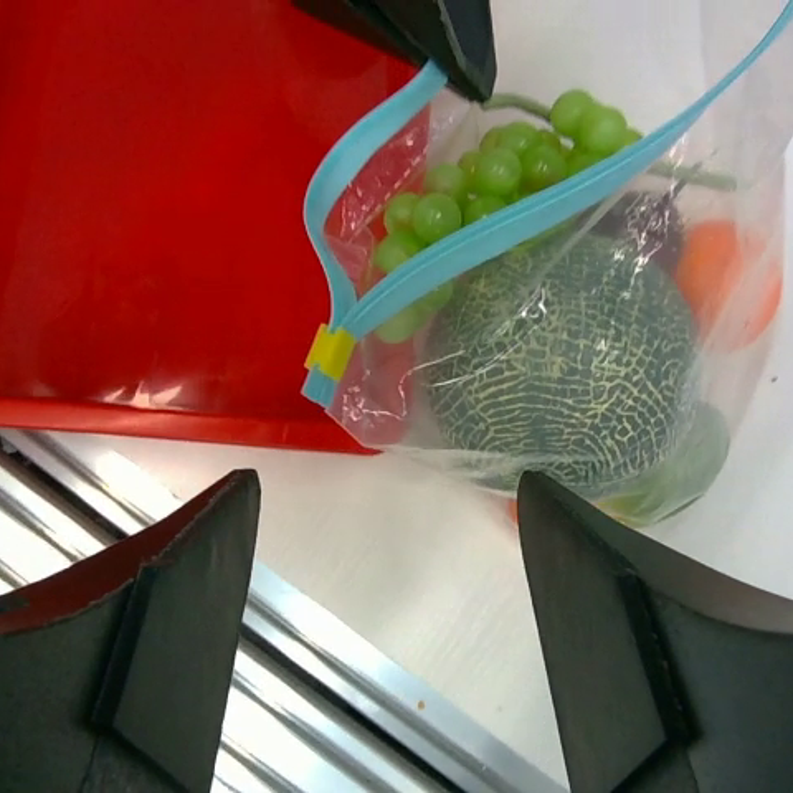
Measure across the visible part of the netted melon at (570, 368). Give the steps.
Physical size ≈ 10.7 cm
Endpoints: (441, 433), (687, 310)
Size in the image = √((687 − 441)² + (433 − 310)²) = 275 px
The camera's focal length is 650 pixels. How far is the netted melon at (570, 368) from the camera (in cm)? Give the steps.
Depth = focal length × physical size / size in the image = 650 × 10.7 / 275 = 25.3 cm
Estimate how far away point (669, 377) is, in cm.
24.3
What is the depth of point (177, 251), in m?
0.394
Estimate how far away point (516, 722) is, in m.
0.369
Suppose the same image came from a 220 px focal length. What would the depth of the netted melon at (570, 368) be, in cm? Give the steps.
Depth = focal length × physical size / size in the image = 220 × 10.7 / 275 = 8.6 cm
